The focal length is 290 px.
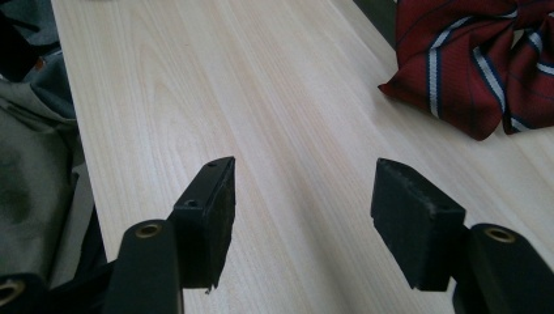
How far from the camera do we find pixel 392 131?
175 millimetres

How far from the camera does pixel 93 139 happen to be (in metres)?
0.21

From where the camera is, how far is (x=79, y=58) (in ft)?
0.77

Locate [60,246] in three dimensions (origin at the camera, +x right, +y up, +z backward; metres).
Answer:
(-0.196, -0.081, -0.255)

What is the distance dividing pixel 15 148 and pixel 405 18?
33.3 centimetres

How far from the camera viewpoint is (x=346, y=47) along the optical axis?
0.650 feet

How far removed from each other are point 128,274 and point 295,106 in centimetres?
15.2

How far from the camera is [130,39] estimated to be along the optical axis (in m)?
0.23

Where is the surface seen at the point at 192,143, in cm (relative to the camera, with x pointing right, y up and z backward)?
(-5.7, 0.9, -19.4)

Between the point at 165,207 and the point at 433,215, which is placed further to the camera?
the point at 165,207

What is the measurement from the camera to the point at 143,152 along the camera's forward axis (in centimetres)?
19.7

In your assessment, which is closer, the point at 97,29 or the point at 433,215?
the point at 433,215

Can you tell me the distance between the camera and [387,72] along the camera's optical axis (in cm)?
18.8

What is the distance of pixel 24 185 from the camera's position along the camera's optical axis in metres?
0.25

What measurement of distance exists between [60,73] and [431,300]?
1.236 ft

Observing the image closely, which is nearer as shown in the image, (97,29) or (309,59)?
(309,59)

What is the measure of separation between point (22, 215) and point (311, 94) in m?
0.26

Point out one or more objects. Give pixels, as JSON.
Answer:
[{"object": "striped tie", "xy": [477, 72]}]
